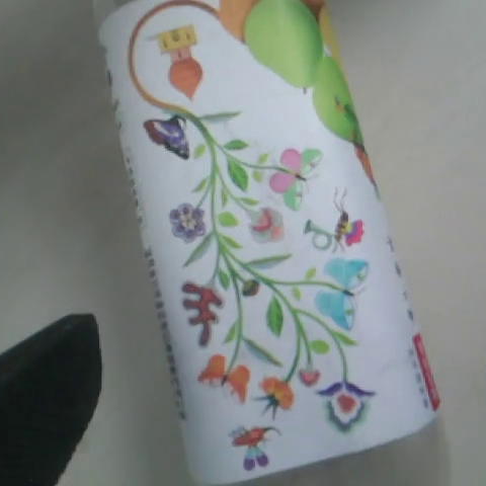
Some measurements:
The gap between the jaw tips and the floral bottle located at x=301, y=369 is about 0.6 in.
